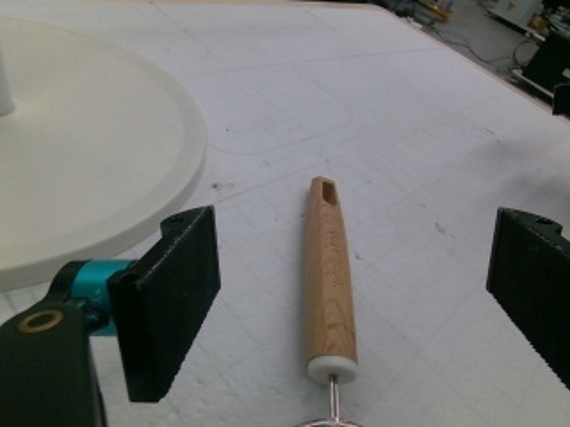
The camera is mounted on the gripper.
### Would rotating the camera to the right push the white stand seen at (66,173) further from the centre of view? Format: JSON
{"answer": "yes"}

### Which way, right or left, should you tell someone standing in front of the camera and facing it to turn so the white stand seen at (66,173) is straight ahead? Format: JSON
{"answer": "right"}

